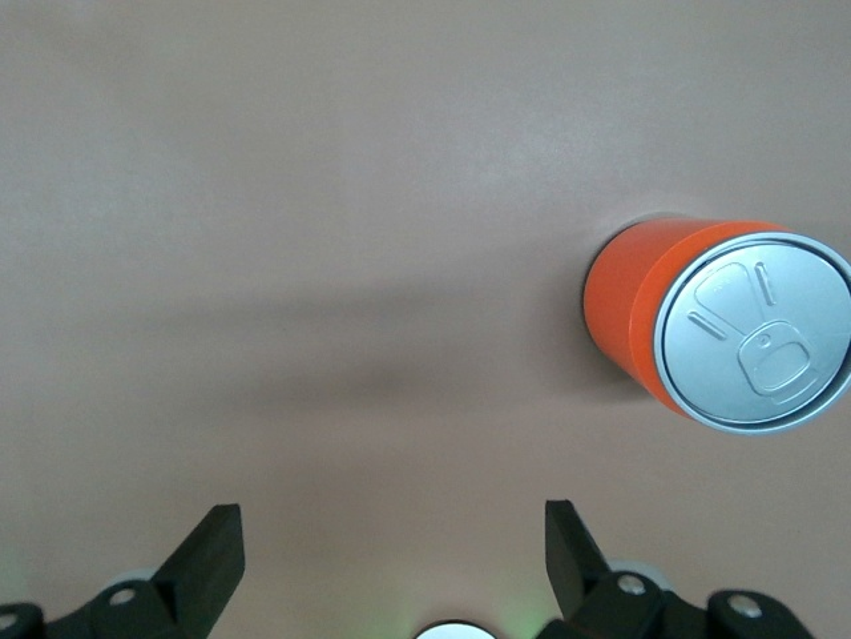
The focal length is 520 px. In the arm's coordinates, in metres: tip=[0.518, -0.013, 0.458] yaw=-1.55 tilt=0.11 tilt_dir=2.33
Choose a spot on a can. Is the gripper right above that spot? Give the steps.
Can: at (725, 313)
Where the gripper would land: (448, 296)
Error right in the image ≈ 0.227 m
Error up in the image ≈ 0.015 m, ignoring height (the point only appears below the landing spot because of the viewpoint)
Image right, in the arm's axes = (cos(yaw), sin(yaw)) = (cos(-1.55), sin(-1.55)) = (0.021, -1.000)
Image up, in the arm's axes = (-sin(yaw), cos(yaw)) = (1.000, 0.021)
Move = error right × image right + error up × image up = 0.227 × (0.021, -1.000) + 0.015 × (1.000, 0.021) = (0.020, -0.227) m
Target = tip + move = (0.518, -0.013) + (0.020, -0.227) = (0.538, -0.240) m
Length of the move = √(0.020² + (-0.227)²) = 0.228 m
Lined up (within 0.02 m)? 0.228 ≥ 0.02, so no
